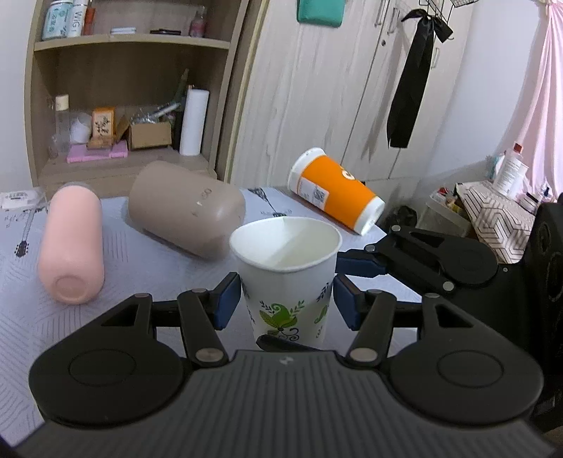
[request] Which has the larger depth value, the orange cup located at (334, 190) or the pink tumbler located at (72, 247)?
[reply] The orange cup lies farther out.
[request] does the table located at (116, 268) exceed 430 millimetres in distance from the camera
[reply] no
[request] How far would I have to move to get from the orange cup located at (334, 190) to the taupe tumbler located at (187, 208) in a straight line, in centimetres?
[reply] It comes to 21.8 centimetres.
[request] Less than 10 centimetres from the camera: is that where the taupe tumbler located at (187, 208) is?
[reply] no
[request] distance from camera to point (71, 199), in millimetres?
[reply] I'd estimate 180 millimetres.
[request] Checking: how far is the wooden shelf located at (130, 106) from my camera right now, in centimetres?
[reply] 67.2 centimetres from the camera.
